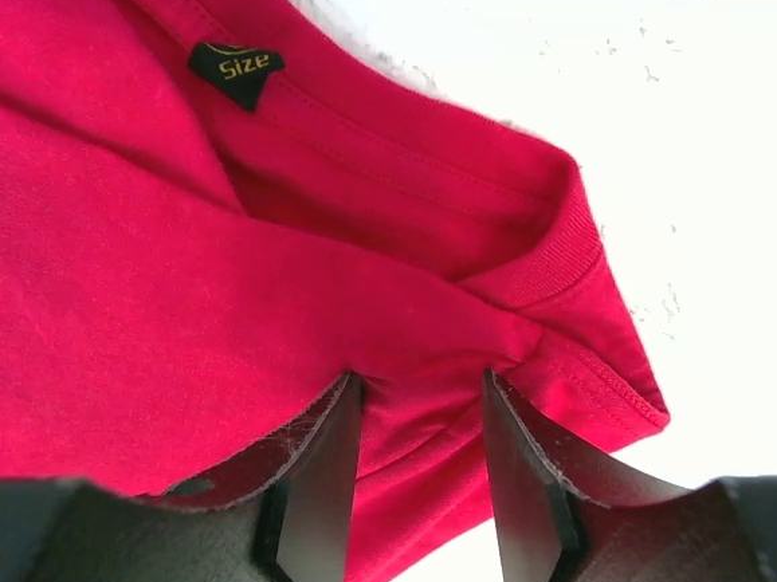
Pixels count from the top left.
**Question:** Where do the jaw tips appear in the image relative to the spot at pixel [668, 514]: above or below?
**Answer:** above

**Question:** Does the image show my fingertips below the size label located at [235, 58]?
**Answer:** yes

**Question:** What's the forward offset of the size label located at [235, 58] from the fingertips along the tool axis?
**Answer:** approximately 4.0 centimeters

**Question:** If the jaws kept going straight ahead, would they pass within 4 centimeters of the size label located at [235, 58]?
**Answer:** no

